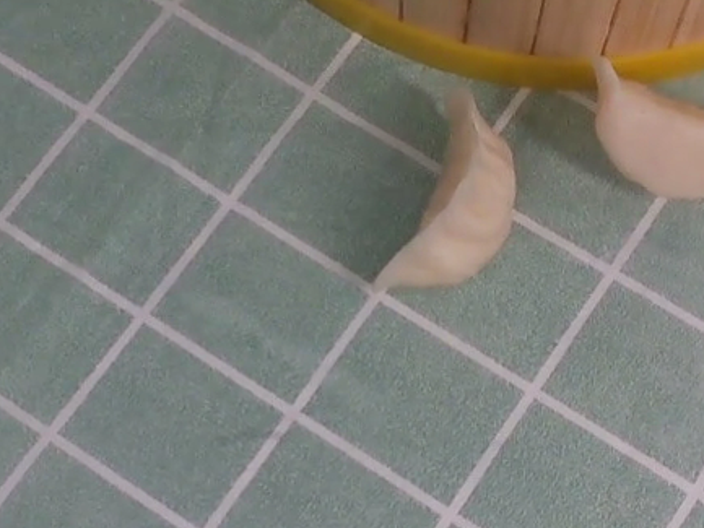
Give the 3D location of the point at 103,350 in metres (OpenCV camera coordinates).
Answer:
(-0.065, 0.022, 0.384)

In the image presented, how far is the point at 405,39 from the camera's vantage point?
40.9cm

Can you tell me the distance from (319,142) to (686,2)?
10.2 cm

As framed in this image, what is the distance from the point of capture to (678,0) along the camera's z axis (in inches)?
15.01

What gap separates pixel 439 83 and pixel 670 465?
124 millimetres

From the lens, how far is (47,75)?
16.35 inches

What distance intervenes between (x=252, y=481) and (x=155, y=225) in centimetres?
7.6

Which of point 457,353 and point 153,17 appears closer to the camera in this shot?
point 457,353

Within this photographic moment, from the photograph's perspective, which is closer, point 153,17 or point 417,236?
point 417,236

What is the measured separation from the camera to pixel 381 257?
0.39 m

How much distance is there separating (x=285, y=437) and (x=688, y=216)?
0.406 ft

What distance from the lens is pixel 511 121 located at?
0.41m

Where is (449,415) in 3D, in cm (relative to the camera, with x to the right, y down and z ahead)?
(2.5, 3.9, 37.6)

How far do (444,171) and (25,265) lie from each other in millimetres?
114

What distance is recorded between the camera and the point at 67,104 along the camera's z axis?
1.351ft

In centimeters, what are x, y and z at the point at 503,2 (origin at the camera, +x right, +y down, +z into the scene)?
(3.8, -6.6, 38.2)

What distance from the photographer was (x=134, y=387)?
0.38 m

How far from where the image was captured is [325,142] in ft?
1.34

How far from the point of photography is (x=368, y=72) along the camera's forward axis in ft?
1.36

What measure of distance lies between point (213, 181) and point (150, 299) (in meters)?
0.04

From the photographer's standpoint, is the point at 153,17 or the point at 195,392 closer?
the point at 195,392
